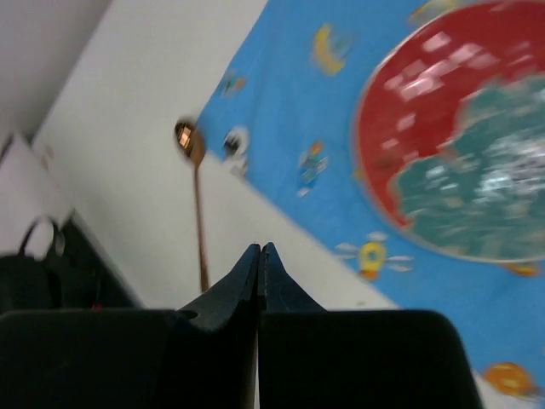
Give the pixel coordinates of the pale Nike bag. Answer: I don't see a pale Nike bag.
Please compare the spot at pixel 395,75 and the spoon and say which is nearer to the camera. Answer: the spot at pixel 395,75
